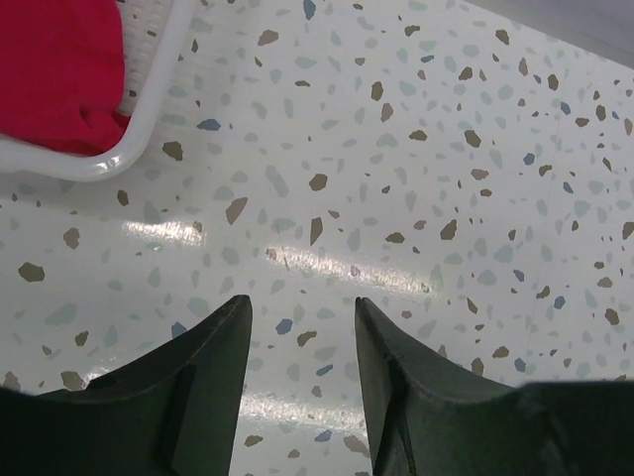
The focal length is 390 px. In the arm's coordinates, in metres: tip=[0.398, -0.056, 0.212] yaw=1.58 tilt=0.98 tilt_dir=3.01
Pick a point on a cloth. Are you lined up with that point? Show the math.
Cloth: pixel (62, 76)
Where the gripper would land if lowered vertically: (264, 295)
Error right in the picture ≈ -0.156 m
Error up in the picture ≈ 0.161 m
Picture right, in the arm's axes = (cos(yaw), sin(yaw)) = (cos(1.58), sin(1.58)) = (-0.009, 1.000)
Picture up, in the arm's axes = (-sin(yaw), cos(yaw)) = (-1.000, -0.009)
Move = error right * picture right + error up * picture up = -0.156 * (-0.009, 1.000) + 0.161 * (-1.000, -0.009) = (-0.160, -0.157) m
Goal = tip + move = (0.398, -0.056) + (-0.160, -0.157) = (0.238, -0.213) m
Length of the move = sqrt((-0.160)^2 + (-0.157)^2) = 0.224 m
Lined up (within 0.02 m)? 0.224 >= 0.02, so no
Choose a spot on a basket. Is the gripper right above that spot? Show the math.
Basket: pixel (168, 25)
Where the gripper would land if lowered vertically: (264, 295)
Error right in the picture ≈ -0.070 m
Error up in the picture ≈ 0.170 m
Picture right, in the arm's axes = (cos(yaw), sin(yaw)) = (cos(1.58), sin(1.58)) = (-0.009, 1.000)
Picture up, in the arm's axes = (-sin(yaw), cos(yaw)) = (-1.000, -0.009)
Move = error right * picture right + error up * picture up = -0.070 * (-0.009, 1.000) + 0.170 * (-1.000, -0.009) = (-0.169, -0.072) m
Goal = tip + move = (0.398, -0.056) + (-0.169, -0.072) = (0.229, -0.128) m
Length of the move = sqrt((-0.169)^2 + (-0.072)^2) = 0.184 m
Lined up (within 0.02 m)? 0.184 >= 0.02, so no
